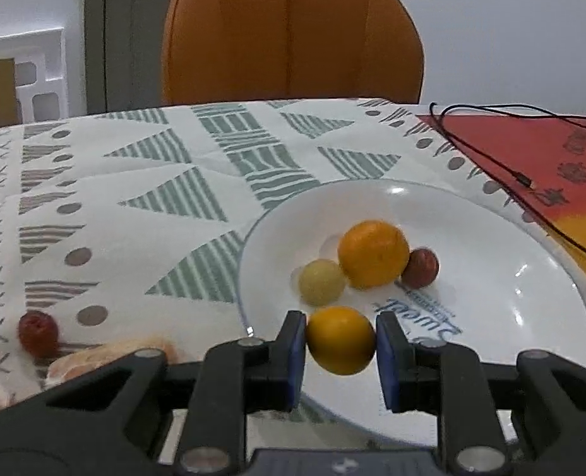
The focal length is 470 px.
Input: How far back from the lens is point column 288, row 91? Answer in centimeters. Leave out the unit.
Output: 77.4
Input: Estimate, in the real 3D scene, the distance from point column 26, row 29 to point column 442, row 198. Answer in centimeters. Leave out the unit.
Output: 154.0
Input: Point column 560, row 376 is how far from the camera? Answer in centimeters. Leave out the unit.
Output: 8.3
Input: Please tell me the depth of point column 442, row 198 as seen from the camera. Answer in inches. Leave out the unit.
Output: 12.6
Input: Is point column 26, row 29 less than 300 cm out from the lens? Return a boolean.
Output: true
